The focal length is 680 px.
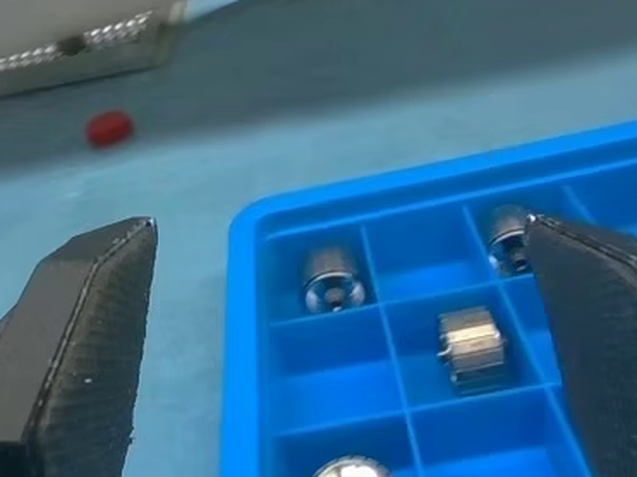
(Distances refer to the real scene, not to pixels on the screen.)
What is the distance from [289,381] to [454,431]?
0.250 ft

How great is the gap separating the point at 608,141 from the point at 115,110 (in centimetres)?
42.7

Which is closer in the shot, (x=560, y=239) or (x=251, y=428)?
(x=560, y=239)

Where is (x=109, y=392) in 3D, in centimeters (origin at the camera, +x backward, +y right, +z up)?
(-8.0, -2.5, -1.8)

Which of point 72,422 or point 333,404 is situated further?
point 333,404

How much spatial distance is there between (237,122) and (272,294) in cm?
25.0

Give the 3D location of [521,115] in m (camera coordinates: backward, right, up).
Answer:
(-0.470, 0.140, 0.085)

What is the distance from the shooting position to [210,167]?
496 mm

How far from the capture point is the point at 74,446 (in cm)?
7.0

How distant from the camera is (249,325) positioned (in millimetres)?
286

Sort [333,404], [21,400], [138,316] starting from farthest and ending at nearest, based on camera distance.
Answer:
[333,404]
[138,316]
[21,400]

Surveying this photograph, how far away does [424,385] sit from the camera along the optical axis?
298mm

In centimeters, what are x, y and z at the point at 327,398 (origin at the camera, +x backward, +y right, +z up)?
(-30.1, 0.4, -6.9)

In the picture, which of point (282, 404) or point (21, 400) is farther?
point (282, 404)

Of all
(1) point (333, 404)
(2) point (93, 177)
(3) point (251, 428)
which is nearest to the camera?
(3) point (251, 428)

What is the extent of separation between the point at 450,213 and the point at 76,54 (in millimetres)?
514

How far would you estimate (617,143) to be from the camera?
33.4 centimetres

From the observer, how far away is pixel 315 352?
309 millimetres

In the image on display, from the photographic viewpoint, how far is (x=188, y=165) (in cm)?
50.2

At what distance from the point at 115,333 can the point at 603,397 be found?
6.1 cm

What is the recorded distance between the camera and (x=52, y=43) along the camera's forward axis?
70.1cm

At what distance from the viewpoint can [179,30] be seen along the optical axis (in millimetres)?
730

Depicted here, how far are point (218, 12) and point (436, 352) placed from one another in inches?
22.00
